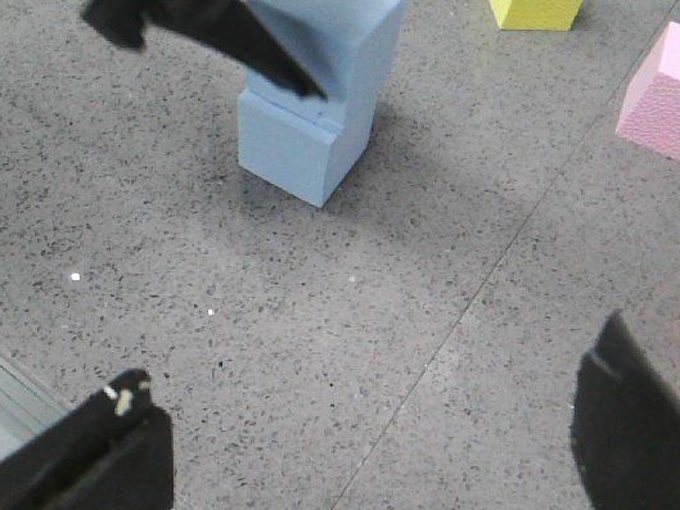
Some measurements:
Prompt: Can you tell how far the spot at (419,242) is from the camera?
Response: 37.9cm

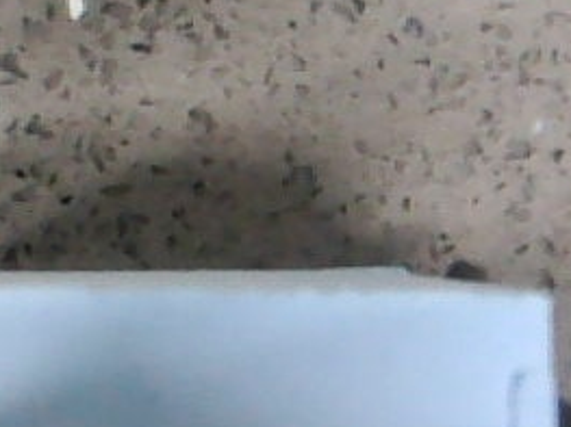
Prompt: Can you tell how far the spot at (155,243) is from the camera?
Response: 13.9cm

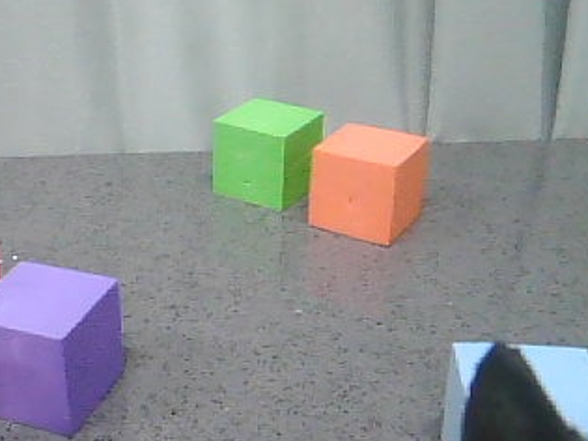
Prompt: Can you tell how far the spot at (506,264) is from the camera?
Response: 62.3cm

